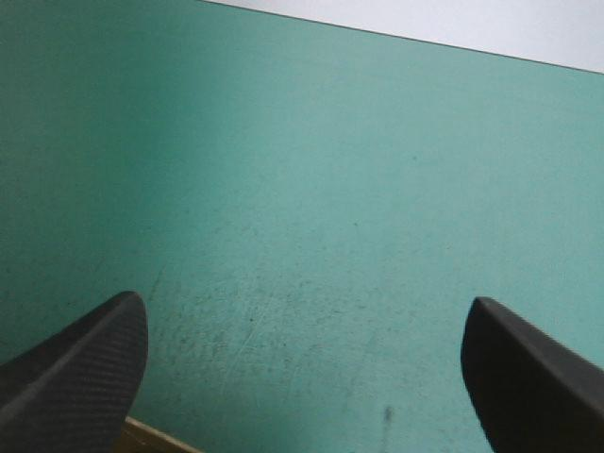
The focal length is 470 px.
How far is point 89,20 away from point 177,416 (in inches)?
15.02

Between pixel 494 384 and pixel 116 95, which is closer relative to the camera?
pixel 494 384

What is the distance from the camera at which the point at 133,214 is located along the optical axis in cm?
39.0

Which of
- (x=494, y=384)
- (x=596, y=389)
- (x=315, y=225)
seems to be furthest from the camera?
(x=315, y=225)

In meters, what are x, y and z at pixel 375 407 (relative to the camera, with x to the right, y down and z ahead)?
(0.054, 0.148, 0.341)

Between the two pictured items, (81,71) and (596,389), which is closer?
(596,389)

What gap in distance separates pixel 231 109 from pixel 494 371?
1.225ft

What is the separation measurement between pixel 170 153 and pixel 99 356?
337 millimetres

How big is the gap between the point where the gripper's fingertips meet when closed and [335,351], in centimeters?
24.7

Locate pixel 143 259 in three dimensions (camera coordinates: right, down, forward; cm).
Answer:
(-12.6, 4.4, 37.5)

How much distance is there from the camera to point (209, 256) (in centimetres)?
37.9

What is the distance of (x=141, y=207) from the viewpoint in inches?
15.46

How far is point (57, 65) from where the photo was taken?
445mm

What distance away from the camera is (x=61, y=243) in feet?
1.23

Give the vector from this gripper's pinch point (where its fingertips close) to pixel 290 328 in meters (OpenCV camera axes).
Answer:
(-0.010, 0.064, 0.238)

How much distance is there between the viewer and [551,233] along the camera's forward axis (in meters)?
0.41

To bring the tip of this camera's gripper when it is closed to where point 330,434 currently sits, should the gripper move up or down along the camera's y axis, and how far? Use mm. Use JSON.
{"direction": "down", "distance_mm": 131}

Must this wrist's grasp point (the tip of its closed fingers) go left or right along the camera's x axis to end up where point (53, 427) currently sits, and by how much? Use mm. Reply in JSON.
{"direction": "left", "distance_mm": 43}

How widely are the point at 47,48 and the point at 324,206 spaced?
0.31 metres

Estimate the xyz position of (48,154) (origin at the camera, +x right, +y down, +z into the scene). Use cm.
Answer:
(-21.8, -4.3, 40.6)

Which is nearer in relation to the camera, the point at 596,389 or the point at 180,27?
the point at 596,389

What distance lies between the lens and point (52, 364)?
0.08 m

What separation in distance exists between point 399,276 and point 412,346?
0.06 metres

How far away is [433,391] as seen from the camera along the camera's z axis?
34.8 cm

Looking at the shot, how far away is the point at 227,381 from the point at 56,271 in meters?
0.16

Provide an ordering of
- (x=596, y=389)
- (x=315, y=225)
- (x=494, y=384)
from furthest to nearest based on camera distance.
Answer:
(x=315, y=225)
(x=494, y=384)
(x=596, y=389)

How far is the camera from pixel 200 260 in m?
0.38
